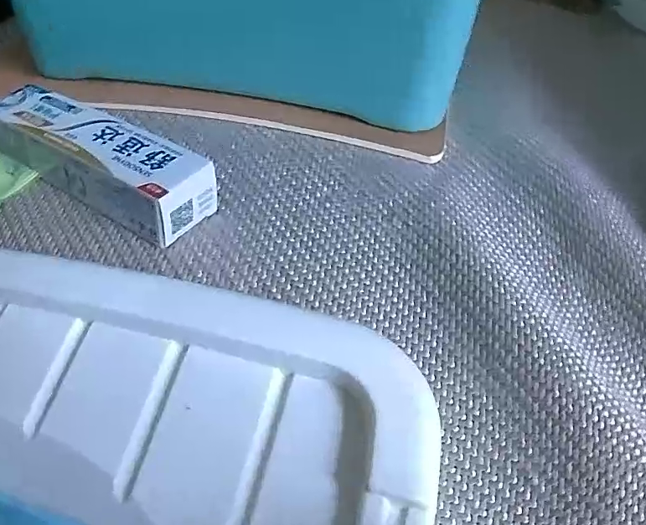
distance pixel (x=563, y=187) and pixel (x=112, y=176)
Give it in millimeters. 190 millimeters
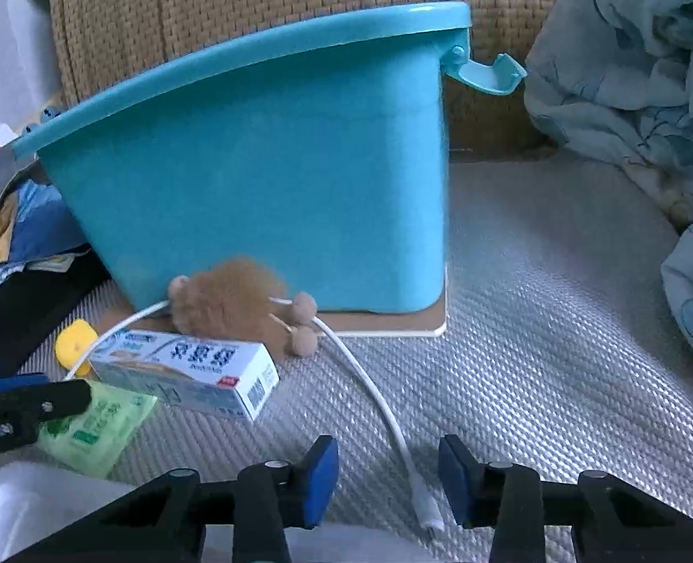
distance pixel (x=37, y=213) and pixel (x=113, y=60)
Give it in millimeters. 242 millimeters
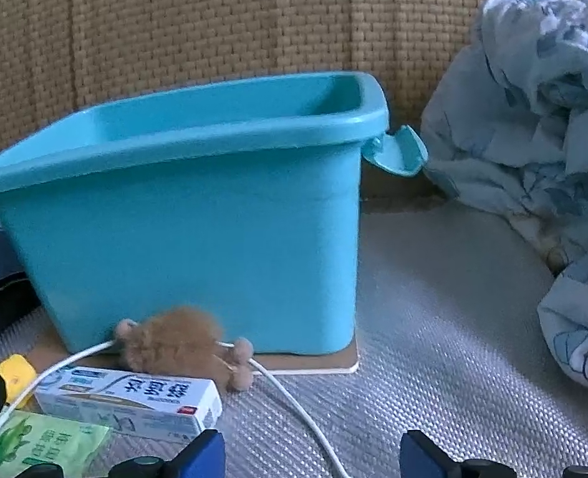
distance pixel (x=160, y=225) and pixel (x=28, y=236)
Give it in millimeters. 91 millimeters
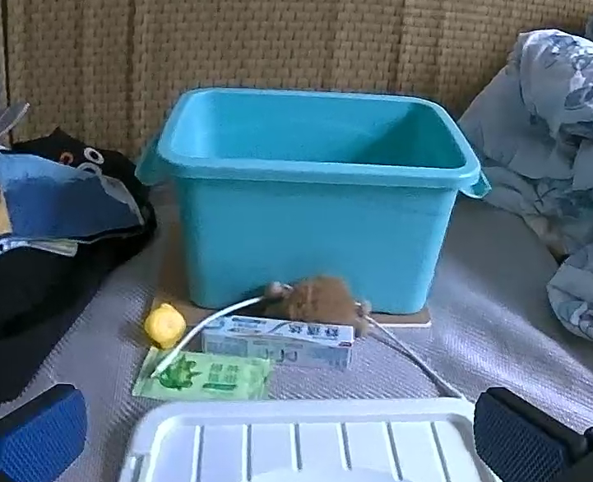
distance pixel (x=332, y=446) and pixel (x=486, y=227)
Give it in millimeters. 360 millimeters
